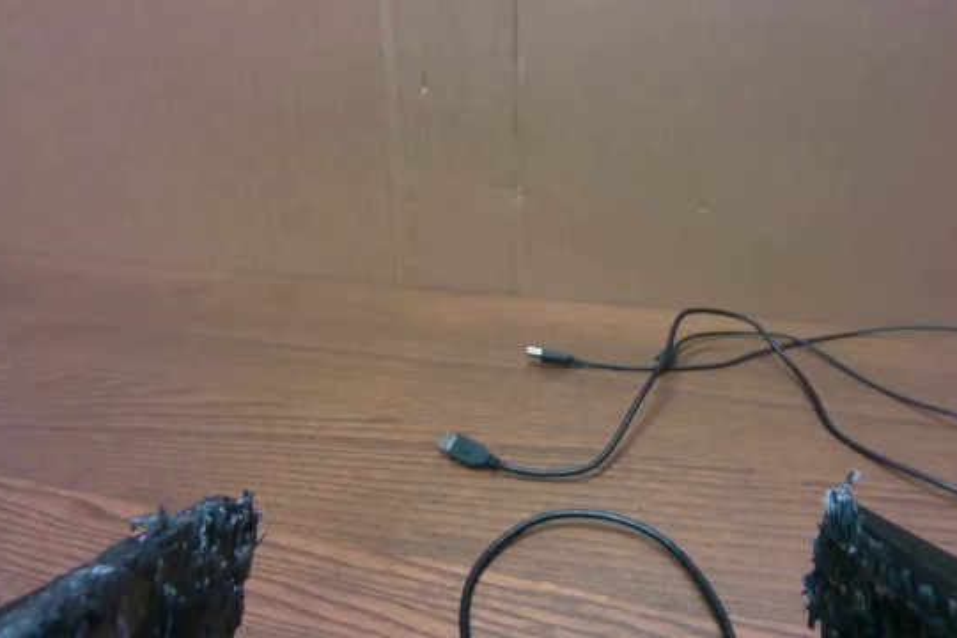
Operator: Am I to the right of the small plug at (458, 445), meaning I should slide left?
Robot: Yes.
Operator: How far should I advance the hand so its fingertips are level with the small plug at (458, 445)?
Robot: Roughly 25 cm ahead of the tips.
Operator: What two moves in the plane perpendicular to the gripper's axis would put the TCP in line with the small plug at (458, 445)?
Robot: It's 6 cm left and 17 cm down in the gripper's frame.
